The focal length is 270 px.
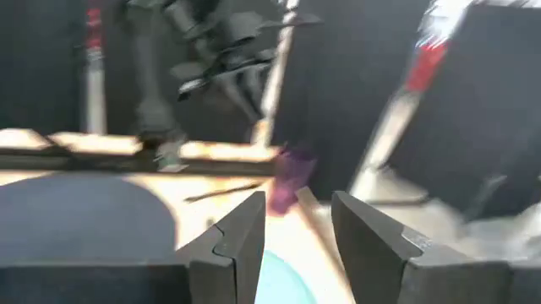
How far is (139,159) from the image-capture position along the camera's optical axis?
67.3 centimetres

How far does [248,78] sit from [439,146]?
2468 mm

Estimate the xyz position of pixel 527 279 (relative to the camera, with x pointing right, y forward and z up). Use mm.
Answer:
(32, 35, -16)

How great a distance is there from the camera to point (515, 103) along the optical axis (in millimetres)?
1924

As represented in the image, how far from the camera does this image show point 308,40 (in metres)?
1.135

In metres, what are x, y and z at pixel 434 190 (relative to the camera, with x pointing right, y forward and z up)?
(1.488, 2.497, -0.333)

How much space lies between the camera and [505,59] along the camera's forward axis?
189.3 centimetres

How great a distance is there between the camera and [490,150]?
2.111 metres

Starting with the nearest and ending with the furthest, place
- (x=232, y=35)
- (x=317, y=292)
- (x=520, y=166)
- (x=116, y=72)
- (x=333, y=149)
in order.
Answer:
(x=232, y=35) → (x=317, y=292) → (x=116, y=72) → (x=333, y=149) → (x=520, y=166)

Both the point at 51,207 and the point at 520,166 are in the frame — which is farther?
the point at 520,166

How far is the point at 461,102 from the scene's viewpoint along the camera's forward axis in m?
2.155

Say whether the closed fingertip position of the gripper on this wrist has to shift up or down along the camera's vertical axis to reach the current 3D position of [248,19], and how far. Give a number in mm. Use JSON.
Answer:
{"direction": "up", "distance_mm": 194}

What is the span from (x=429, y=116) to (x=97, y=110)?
242.9 centimetres

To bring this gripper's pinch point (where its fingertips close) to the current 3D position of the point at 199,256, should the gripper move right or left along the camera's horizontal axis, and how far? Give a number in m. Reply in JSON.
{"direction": "left", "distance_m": 0.026}

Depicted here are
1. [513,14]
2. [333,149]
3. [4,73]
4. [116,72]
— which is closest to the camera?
[4,73]

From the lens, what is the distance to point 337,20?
1103 mm

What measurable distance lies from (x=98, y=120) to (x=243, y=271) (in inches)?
53.21

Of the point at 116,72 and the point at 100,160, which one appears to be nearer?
the point at 100,160

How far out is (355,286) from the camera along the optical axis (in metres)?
0.083

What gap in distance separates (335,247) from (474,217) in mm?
2446

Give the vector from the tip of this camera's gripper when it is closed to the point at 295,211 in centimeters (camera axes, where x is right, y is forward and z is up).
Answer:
(4.6, 56.9, -12.3)

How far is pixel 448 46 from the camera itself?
6.978 feet

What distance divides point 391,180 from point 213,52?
2787 mm

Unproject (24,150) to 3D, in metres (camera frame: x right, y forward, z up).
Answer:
(-0.550, 0.604, 0.008)

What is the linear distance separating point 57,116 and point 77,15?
38.5 cm

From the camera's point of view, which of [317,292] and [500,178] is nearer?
[317,292]

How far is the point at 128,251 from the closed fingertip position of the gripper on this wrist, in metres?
0.460
